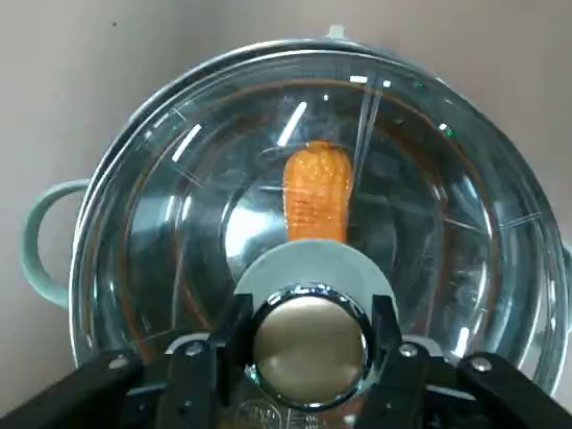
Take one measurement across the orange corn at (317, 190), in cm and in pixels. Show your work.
True size ≈ 4.0 cm
Edge pixels: (283, 189), (351, 191)
Size in the image = √((351 − 283)² + (191 − 189)²) = 68 px
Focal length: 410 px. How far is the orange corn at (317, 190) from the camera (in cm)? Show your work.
Depth = focal length × true size / size in the image = 410 × 4.0 / 68 = 24.1 cm
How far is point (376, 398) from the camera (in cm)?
8.1
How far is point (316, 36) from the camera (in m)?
0.34
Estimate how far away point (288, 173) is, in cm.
23.7
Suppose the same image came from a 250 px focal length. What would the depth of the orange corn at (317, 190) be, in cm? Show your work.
Depth = focal length × true size / size in the image = 250 × 4.0 / 68 = 14.7 cm
